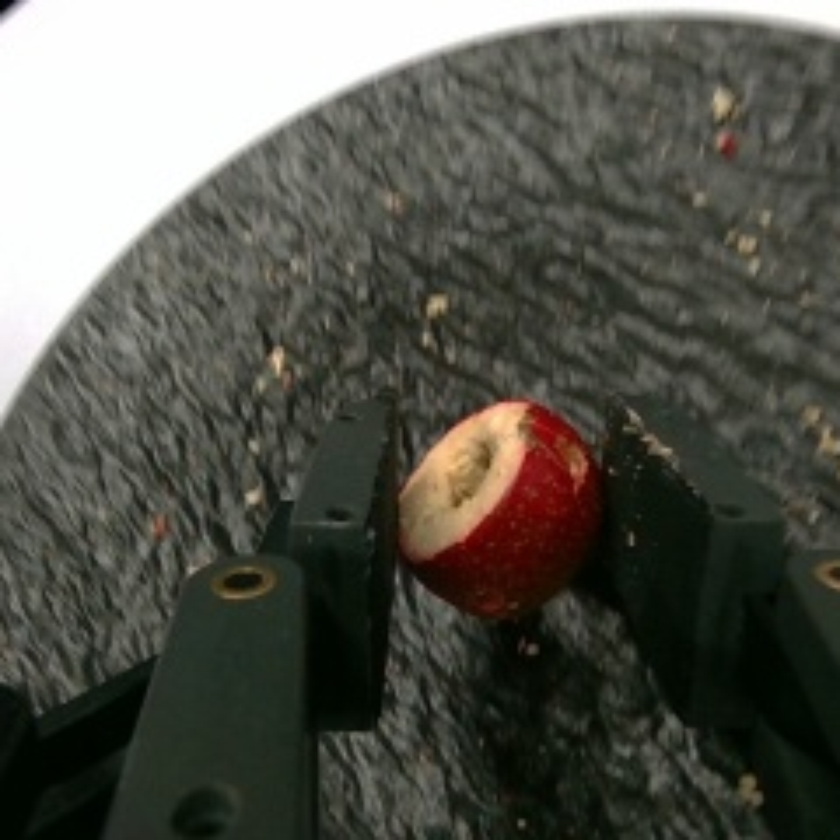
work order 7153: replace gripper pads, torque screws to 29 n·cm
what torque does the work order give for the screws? 29 n·cm
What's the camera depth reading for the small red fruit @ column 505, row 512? approx. 3.5 inches
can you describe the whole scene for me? a dark gripper has its two jaws on either side of a partly eaten or cut red apple. the apple sits on a dark, rough-textured round surface scattered with pale and reddish crumbs. beyond the curved edge of the surface, the background is bright white.
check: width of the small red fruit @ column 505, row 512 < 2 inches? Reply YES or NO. YES
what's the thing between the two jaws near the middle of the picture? it's a red apple with a piece cut or bitten away, showing the pale flesh.
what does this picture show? a close-up of a dark gripper around a red apple with a piece missing, on a rough, dark surface dotted with crumbs.
